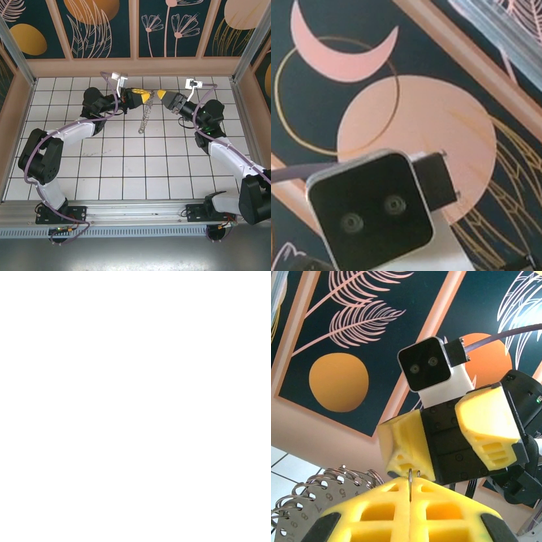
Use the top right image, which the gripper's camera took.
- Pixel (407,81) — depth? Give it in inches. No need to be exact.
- 33 in
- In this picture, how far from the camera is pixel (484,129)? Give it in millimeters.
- 839 mm
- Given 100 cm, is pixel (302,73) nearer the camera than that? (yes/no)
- Yes
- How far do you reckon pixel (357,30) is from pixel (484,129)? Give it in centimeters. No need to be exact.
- 25 cm
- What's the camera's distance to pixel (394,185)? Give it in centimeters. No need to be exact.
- 20 cm
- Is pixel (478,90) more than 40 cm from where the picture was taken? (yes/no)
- Yes
